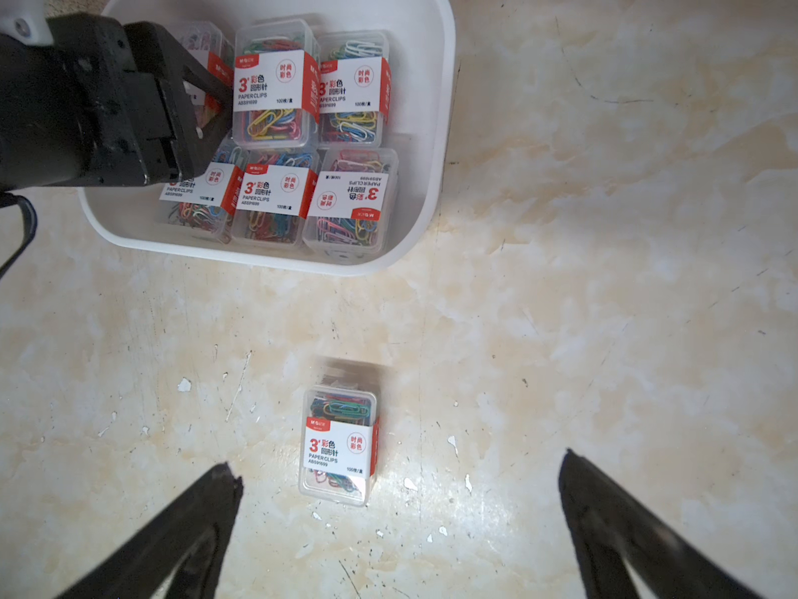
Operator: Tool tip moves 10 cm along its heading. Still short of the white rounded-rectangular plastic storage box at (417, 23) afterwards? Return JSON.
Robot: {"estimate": true}
